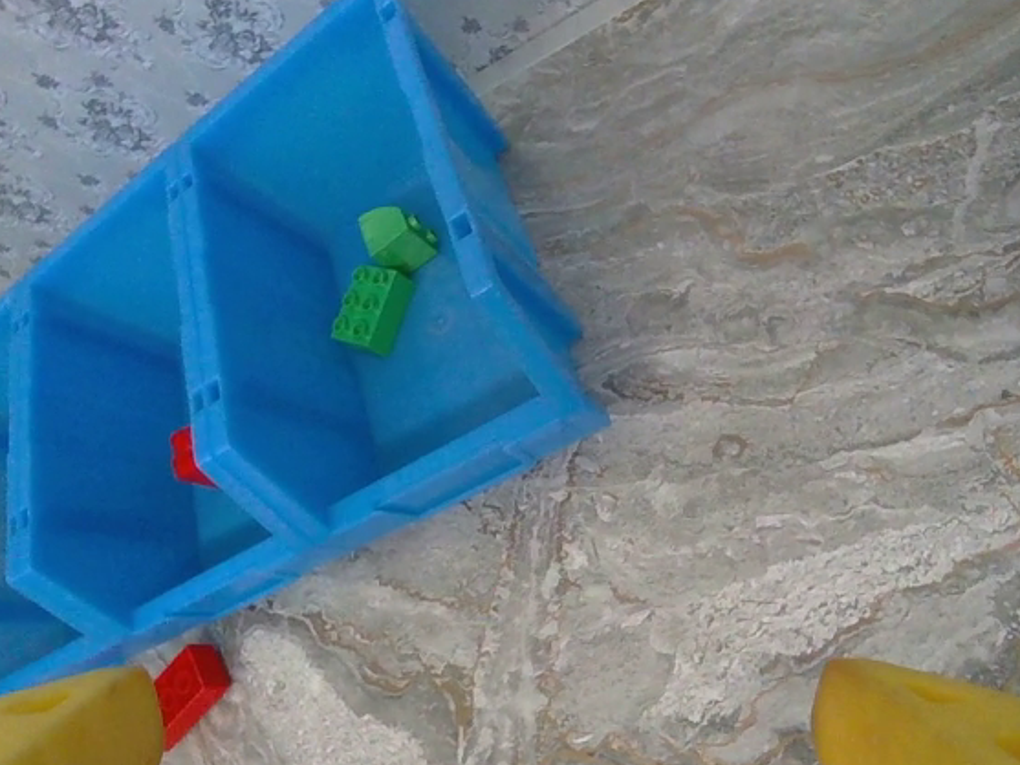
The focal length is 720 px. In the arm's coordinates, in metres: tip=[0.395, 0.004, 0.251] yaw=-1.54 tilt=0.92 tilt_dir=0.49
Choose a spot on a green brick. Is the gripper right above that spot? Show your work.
Green brick: at (378, 297)
Where the gripper would land: (784, 685)
Gap right in the image ≈ -0.183 m
Gap up in the image ≈ 0.215 m
Image right, in the arm's axes = (cos(yaw), sin(yaw)) = (cos(-1.54), sin(-1.54)) = (0.031, -1.000)
Image up, in the arm's axes = (-sin(yaw), cos(yaw)) = (1.000, 0.031)
Move = gap right × image right + gap up × image up = -0.183 × (0.031, -1.000) + 0.215 × (1.000, 0.031) = (0.209, 0.190) m
Target = tip + move = (0.395, 0.004) + (0.209, 0.190) = (0.604, 0.194) m
Length of the move = √(0.209² + 0.190²) = 0.282 m
Lined up (within 0.02 m)? 0.282 ≥ 0.02, so no
